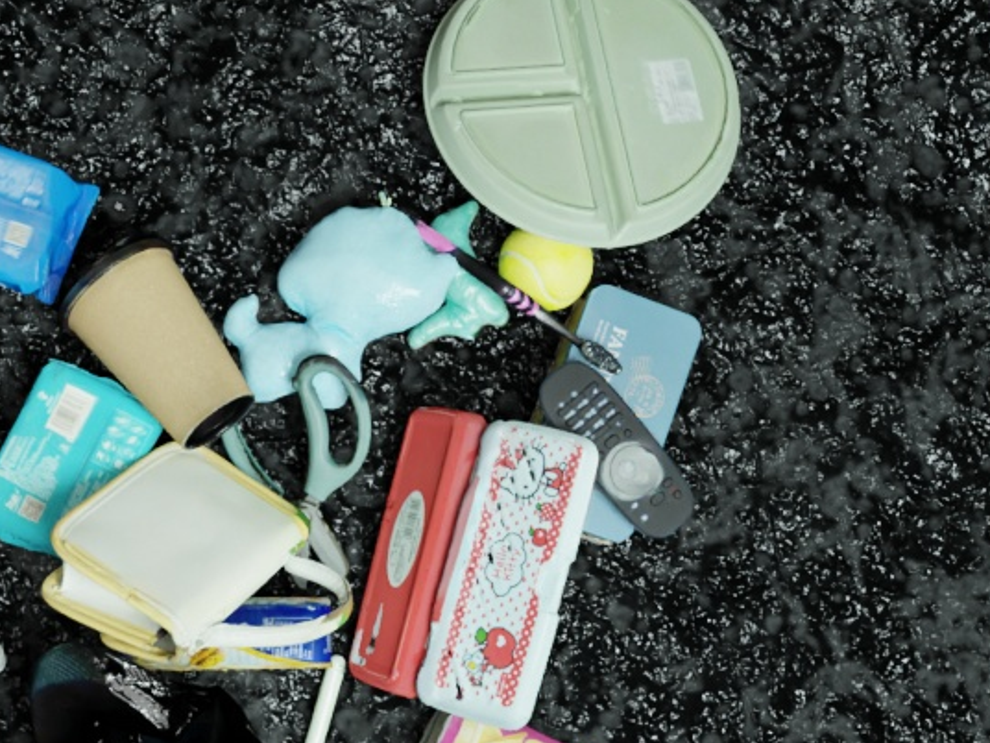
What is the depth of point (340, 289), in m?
1.163
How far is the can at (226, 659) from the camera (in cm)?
116.5
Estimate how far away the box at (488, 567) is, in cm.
114.6
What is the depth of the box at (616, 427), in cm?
119.2
